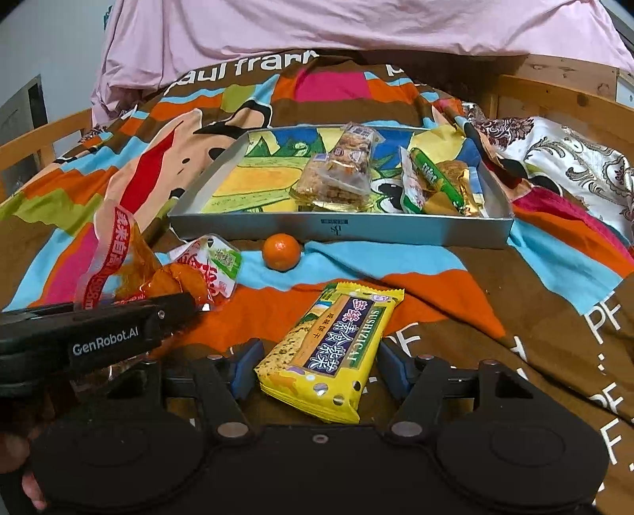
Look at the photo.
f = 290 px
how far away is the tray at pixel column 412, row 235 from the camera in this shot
Somewhere near 248 mm.
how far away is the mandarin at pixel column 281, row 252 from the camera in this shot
Somewhere near 246 mm.
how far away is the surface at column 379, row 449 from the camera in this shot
Somewhere near 51 mm.
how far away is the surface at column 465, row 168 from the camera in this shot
Somewhere near 291 mm.
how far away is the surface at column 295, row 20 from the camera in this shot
Somewhere near 509 mm.
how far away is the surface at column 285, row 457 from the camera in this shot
Somewhere near 49 mm.
